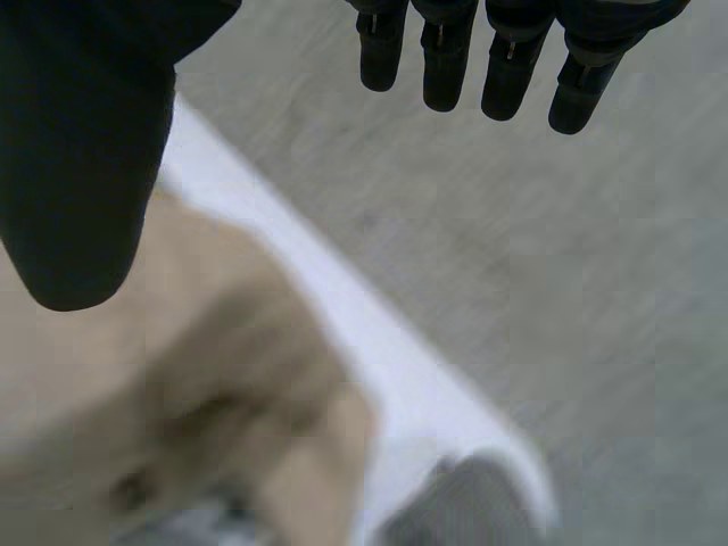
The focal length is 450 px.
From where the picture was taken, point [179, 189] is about fifty-one centimetres away.
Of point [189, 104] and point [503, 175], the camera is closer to point [503, 175].
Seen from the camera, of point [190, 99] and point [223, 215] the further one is point [190, 99].
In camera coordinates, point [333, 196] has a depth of sixty-seven centimetres.
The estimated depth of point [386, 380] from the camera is fifty-two centimetres.
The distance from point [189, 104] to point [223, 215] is twenty-eight centimetres.
